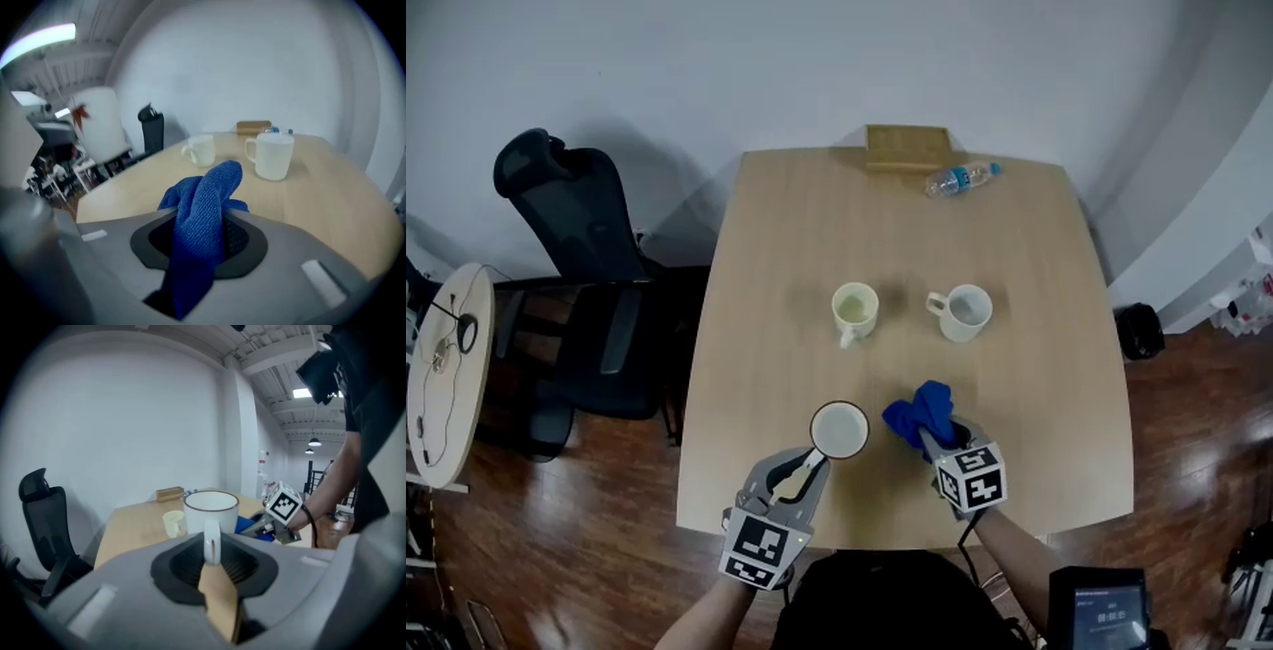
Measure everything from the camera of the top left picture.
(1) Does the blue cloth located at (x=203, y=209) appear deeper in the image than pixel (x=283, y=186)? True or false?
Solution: false
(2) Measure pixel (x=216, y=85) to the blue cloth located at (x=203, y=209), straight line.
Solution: Looks like 34.0 in.
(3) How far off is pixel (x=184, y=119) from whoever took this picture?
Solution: Estimated at 37.7 in.
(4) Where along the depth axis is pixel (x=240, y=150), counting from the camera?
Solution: Roughly 15.9 in from the viewpoint.
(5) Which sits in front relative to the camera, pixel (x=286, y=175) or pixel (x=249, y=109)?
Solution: Pretty sure it's pixel (x=286, y=175).
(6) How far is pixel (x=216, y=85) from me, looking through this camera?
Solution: 25.5 in.
